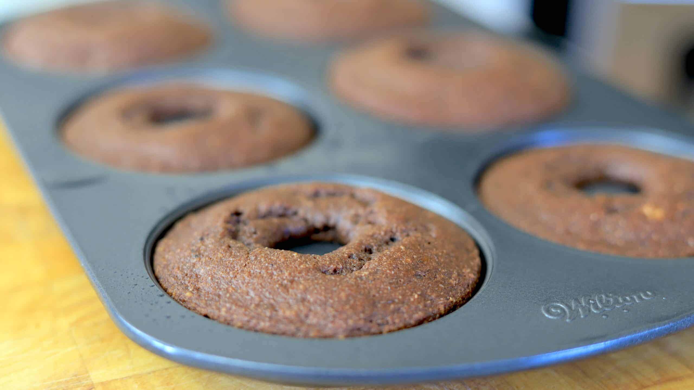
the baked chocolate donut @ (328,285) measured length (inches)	3.2
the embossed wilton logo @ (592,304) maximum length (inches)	1.1
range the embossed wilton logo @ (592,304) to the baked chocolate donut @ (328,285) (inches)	2.5
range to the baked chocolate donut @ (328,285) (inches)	10.6
